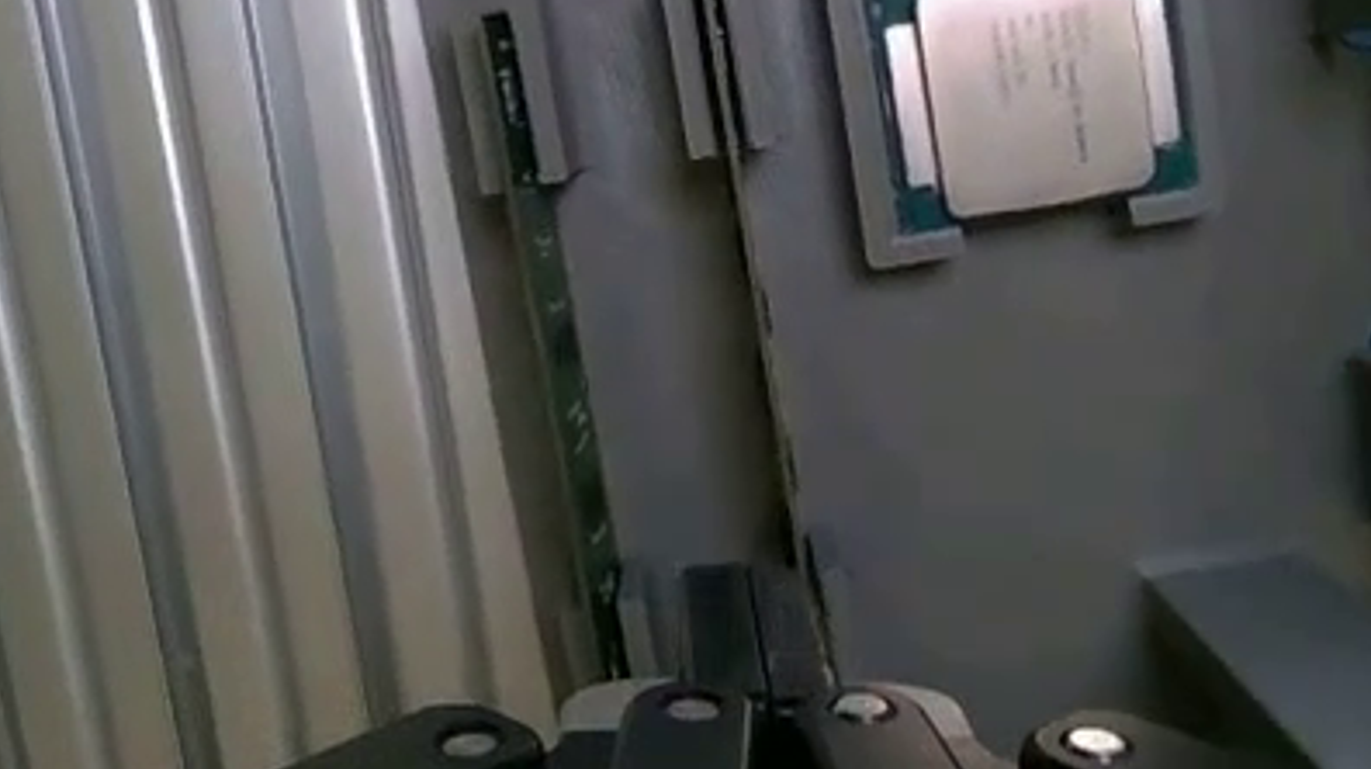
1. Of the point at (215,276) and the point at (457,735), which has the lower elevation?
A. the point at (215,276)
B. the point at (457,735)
A. the point at (215,276)
